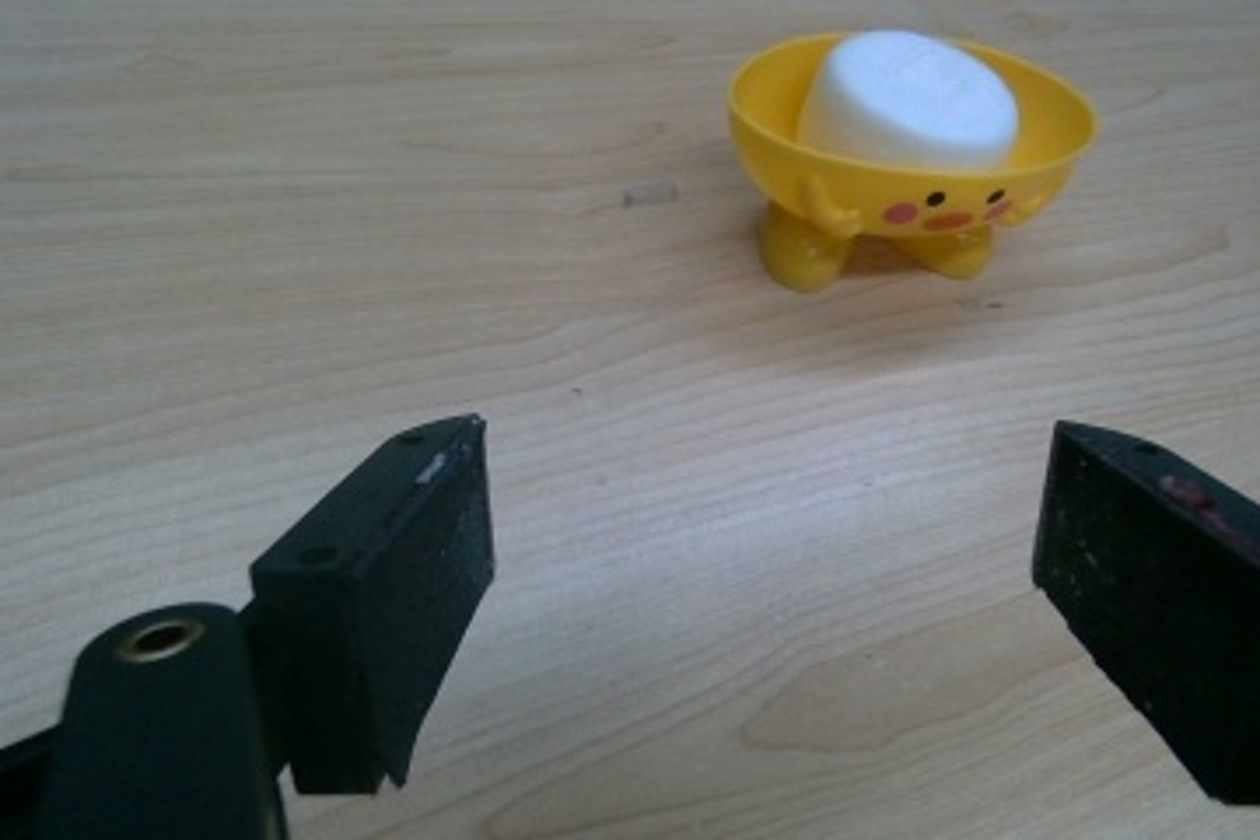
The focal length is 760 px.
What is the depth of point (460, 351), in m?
0.224
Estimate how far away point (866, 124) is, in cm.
21.9
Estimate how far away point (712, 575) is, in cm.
19.8
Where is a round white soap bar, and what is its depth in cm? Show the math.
Location: (908, 106)
Endpoints: (818, 82), (1017, 122)
Apparent size = √((1017 − 818)² + (122 − 82)²) = 203 px
Real size ≈ 6.2 cm
Depth = focal length × real size ÷ apparent size = 760 × 6.2 ÷ 203 = 23.2 cm
